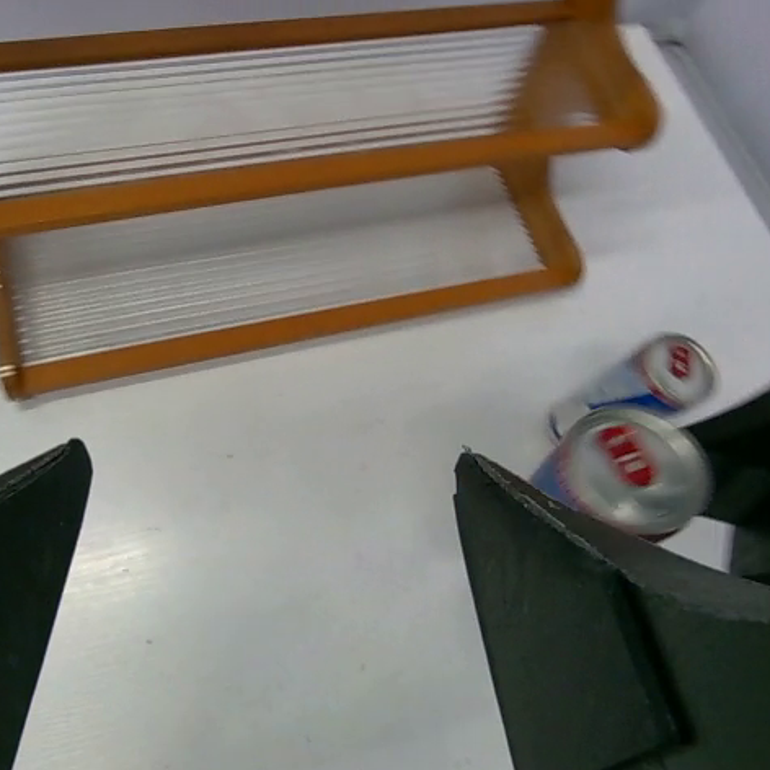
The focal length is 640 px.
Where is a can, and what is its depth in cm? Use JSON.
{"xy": [669, 374], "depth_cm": 41.6}
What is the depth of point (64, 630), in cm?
42.9
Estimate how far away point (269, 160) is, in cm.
42.2
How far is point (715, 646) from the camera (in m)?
0.056
